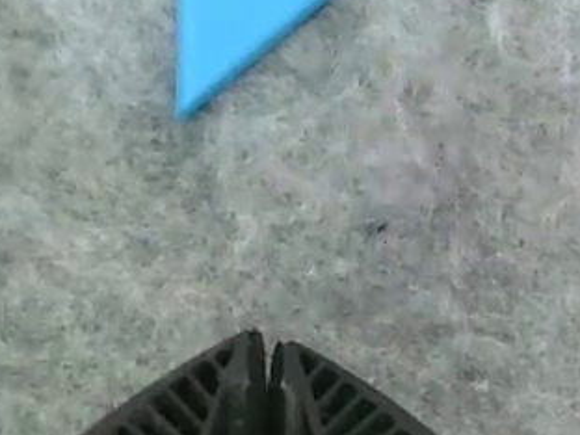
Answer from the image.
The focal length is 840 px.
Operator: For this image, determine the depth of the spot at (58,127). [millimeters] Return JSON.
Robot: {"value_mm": 158}
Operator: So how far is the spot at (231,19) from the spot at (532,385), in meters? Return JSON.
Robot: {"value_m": 0.097}
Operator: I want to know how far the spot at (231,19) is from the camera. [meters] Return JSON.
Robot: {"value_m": 0.164}
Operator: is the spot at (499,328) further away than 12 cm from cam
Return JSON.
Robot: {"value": true}
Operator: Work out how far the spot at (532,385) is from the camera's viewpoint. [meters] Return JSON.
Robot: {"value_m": 0.175}
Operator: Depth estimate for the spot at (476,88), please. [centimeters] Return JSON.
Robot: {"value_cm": 18.3}
